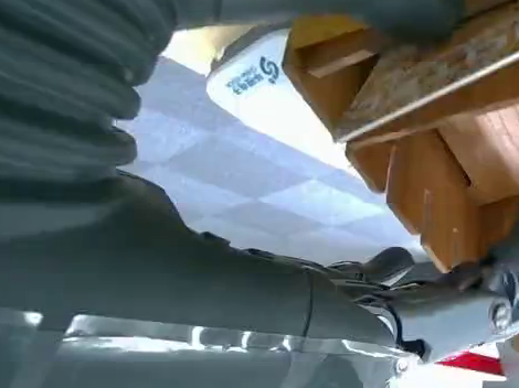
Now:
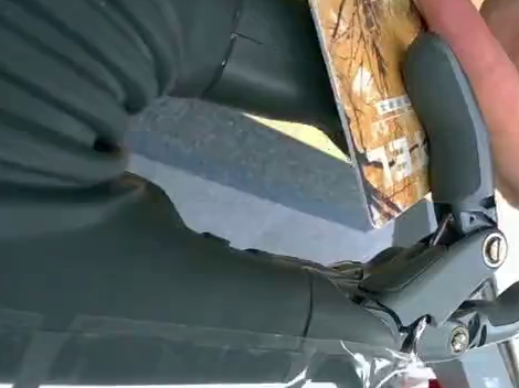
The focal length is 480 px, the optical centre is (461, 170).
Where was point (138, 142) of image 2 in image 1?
hidden
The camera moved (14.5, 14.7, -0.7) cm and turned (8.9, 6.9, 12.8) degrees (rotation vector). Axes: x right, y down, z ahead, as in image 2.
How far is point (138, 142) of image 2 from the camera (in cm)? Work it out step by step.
Match in image 1: hidden, so can't triangulate
Depth by eye ~ 138.2 cm
